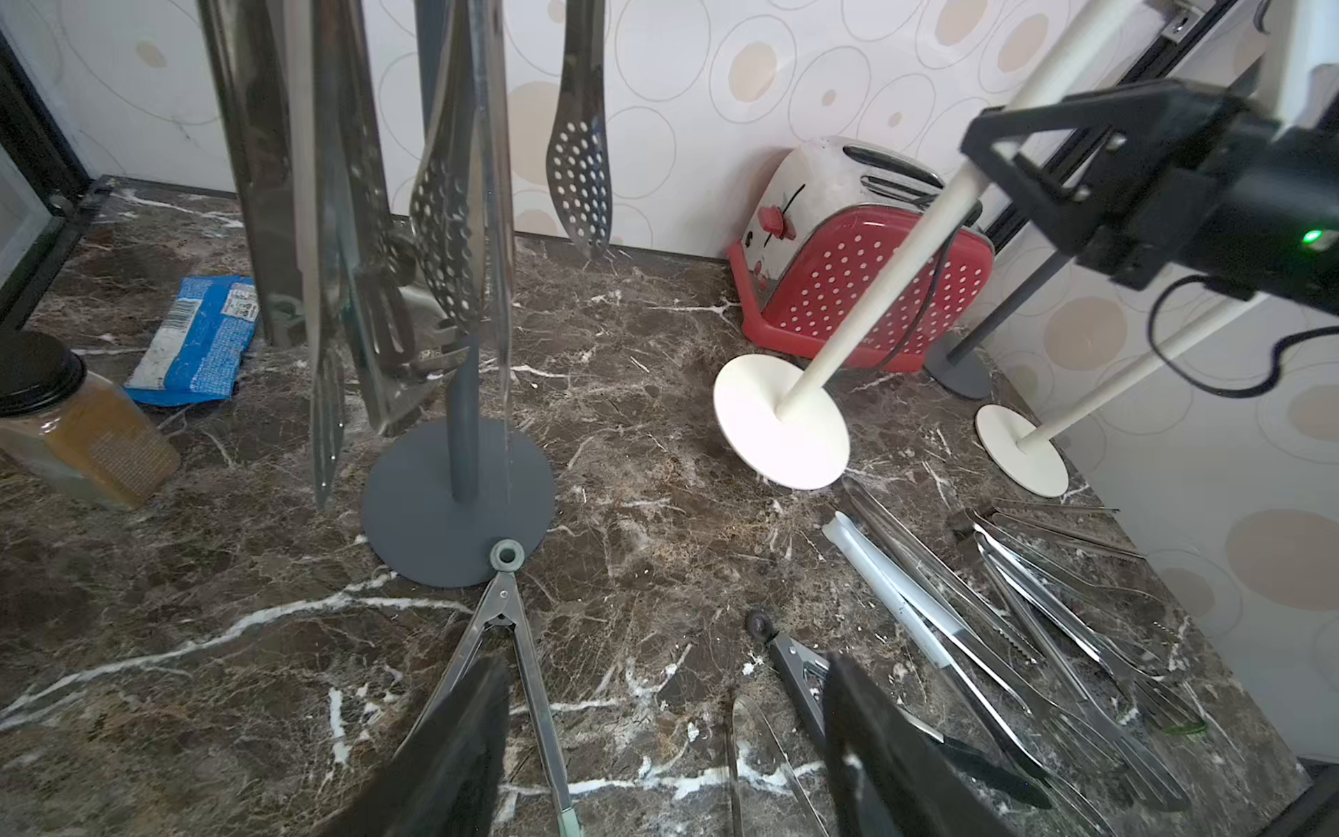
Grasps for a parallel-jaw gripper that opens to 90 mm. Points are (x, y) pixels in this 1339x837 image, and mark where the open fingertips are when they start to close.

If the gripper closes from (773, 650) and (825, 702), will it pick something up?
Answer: No

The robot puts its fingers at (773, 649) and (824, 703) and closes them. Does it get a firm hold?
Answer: No

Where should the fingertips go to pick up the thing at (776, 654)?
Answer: [[775, 692], [821, 661]]

